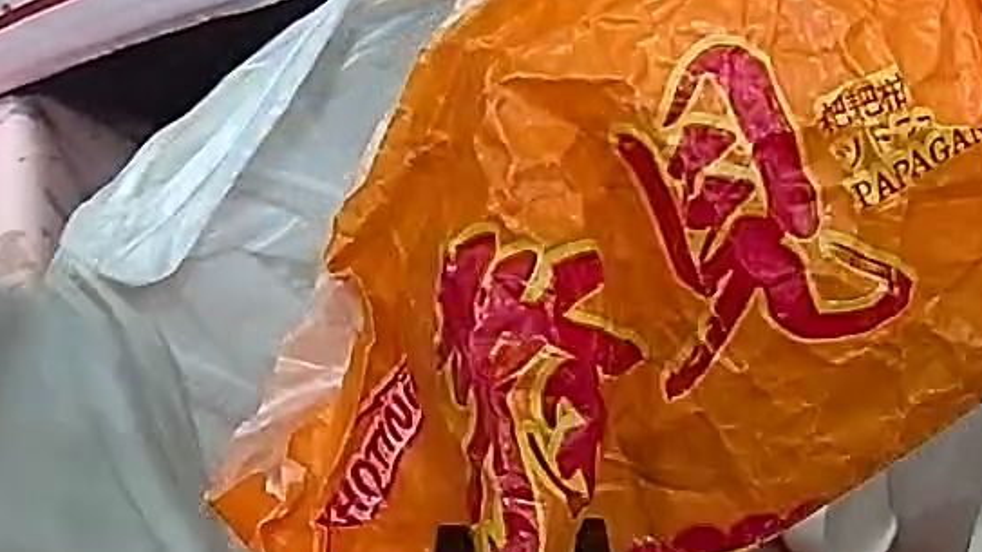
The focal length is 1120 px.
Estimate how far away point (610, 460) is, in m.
0.12
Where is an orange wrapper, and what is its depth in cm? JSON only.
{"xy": [753, 178], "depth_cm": 11.3}
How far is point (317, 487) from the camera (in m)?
0.14
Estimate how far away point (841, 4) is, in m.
0.12
